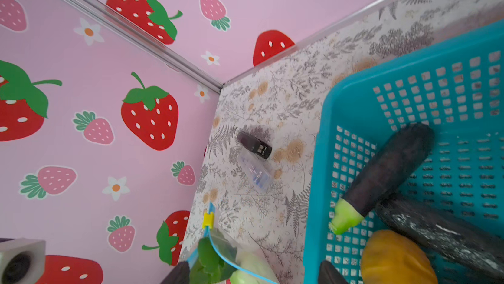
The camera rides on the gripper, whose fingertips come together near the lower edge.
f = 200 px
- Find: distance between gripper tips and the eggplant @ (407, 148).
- Right now, the eggplant @ (407, 148) is 8.6 inches from the gripper tips.
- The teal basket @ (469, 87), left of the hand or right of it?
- To bring the tool in line with the teal basket @ (469, 87), nudge it right.
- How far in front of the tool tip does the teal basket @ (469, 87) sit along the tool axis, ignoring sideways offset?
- The fingertips would draw level with the teal basket @ (469, 87) after a forward move of 5.2 inches.
